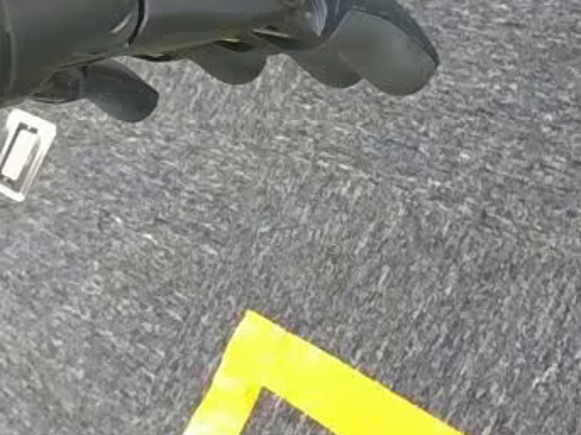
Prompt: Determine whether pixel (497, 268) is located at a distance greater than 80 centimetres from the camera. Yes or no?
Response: no

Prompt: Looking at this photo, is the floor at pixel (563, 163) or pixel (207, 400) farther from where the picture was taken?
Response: pixel (207, 400)

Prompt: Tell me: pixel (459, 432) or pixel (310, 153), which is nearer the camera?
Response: pixel (459, 432)

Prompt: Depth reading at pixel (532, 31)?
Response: about 65.1 centimetres

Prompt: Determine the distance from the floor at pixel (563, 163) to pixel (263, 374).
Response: about 31.9 centimetres

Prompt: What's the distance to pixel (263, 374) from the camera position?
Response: about 68.4 centimetres

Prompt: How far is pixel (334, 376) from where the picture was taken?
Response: about 64.7 centimetres

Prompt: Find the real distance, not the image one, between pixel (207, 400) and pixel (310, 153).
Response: about 26.5 centimetres

